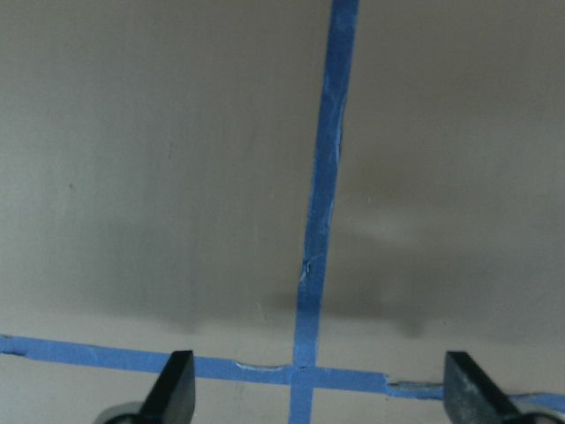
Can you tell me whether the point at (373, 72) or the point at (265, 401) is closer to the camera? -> point at (373, 72)
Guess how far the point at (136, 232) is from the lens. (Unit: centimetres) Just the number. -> 17.0
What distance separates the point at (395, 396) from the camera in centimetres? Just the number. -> 18.2
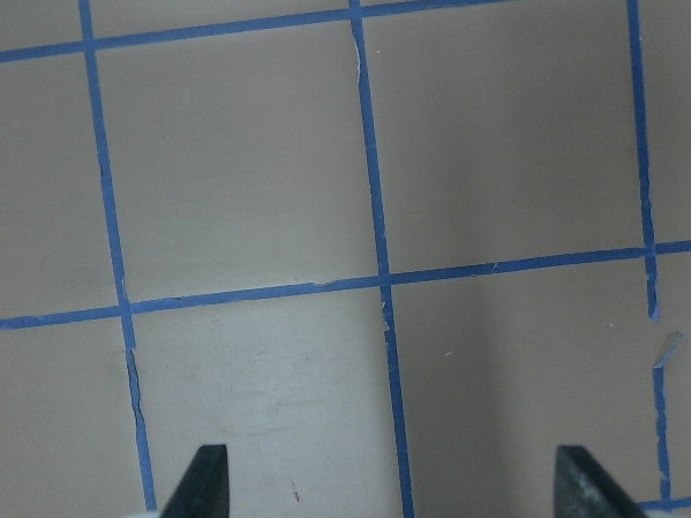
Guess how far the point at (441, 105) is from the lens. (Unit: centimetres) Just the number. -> 47.8
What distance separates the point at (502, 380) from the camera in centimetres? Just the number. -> 49.3
